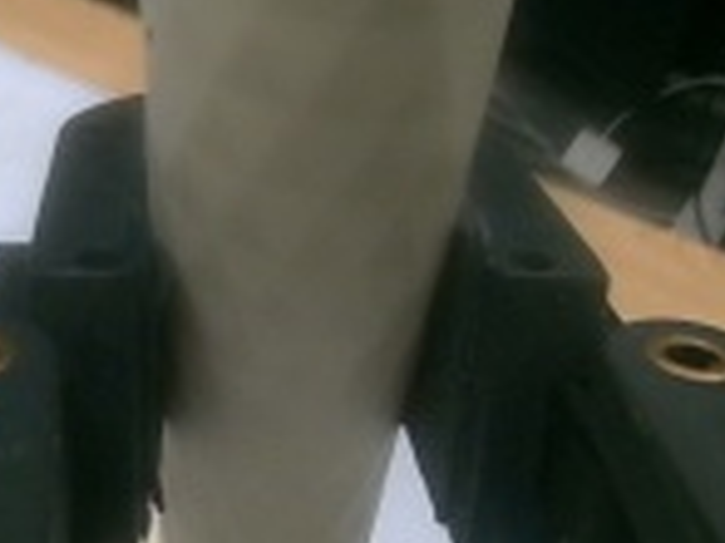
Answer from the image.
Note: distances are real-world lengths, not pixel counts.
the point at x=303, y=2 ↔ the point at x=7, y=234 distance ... 32 centimetres.
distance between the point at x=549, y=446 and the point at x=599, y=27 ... 180 centimetres.
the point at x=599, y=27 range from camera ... 180 centimetres.
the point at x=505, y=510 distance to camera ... 9 centimetres.
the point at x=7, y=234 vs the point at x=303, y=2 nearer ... The point at x=303, y=2.
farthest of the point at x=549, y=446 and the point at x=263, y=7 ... The point at x=549, y=446.
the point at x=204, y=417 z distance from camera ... 9 centimetres.
